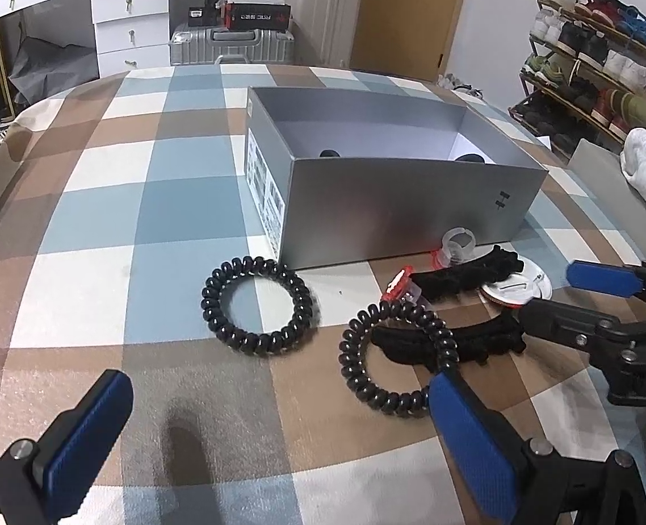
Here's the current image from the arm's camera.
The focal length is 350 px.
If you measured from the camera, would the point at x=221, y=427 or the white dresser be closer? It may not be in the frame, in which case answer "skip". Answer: the point at x=221, y=427
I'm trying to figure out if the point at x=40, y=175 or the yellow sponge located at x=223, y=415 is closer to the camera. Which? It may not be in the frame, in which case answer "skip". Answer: skip
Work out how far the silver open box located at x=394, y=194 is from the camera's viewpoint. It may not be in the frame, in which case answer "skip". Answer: 0.167 meters
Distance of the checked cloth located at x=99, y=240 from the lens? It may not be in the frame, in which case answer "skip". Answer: 0.168 meters
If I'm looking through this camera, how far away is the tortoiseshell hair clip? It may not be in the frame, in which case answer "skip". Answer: skip
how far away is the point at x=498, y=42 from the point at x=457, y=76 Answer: 0.437 meters
